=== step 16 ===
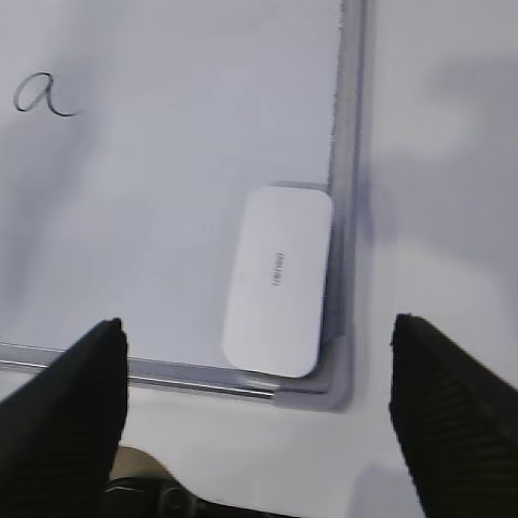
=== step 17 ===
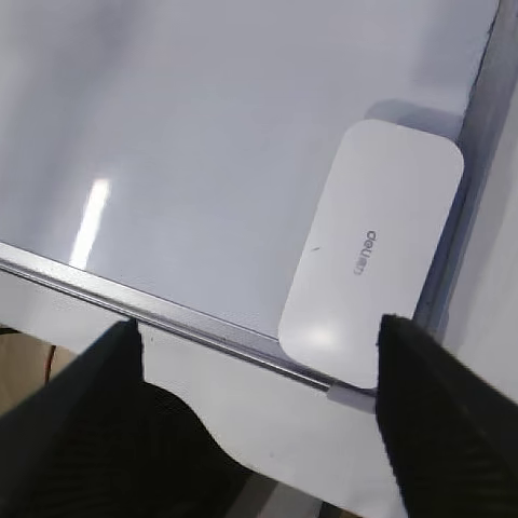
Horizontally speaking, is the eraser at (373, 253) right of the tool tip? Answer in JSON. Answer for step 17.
{"result": true}

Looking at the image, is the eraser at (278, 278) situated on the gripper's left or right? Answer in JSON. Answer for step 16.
{"result": "right"}

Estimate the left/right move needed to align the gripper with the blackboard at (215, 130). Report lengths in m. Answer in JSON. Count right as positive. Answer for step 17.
{"right_m": -0.021}

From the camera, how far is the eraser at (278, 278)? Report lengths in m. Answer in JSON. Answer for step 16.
{"result_m": 0.336}

